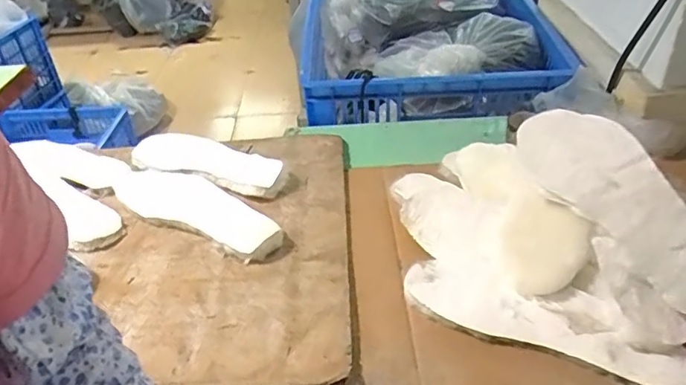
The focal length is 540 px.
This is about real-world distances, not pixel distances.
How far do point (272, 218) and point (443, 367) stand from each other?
29.0 cm

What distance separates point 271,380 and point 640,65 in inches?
27.77

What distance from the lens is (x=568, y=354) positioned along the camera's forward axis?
50.4cm

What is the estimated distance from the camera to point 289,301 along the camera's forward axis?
0.579 m

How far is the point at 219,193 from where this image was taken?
0.732 metres

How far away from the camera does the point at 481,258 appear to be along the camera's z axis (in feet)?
1.960

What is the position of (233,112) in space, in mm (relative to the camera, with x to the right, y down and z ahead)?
(-519, -379, 2547)

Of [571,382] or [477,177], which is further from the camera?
[477,177]

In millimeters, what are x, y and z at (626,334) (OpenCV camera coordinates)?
(262, 132, 499)

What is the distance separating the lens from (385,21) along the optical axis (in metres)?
1.155

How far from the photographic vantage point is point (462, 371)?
0.505 m

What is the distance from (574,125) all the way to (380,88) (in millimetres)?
392

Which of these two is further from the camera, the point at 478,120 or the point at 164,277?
the point at 478,120

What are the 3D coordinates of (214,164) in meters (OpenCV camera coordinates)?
(-0.188, -0.041, 0.789)

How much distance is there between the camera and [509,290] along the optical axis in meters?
0.559

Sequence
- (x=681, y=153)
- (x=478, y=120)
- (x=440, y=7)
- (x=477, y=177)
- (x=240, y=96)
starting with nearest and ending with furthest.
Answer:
1. (x=477, y=177)
2. (x=681, y=153)
3. (x=478, y=120)
4. (x=440, y=7)
5. (x=240, y=96)

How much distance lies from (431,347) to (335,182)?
30.1 cm

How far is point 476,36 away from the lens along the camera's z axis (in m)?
1.053

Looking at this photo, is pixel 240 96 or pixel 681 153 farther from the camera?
pixel 240 96

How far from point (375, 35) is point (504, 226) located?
2.312 feet

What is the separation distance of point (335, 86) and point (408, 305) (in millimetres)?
450

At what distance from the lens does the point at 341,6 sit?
125.1cm

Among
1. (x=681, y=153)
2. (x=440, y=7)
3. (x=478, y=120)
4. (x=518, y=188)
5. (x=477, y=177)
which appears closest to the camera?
(x=518, y=188)
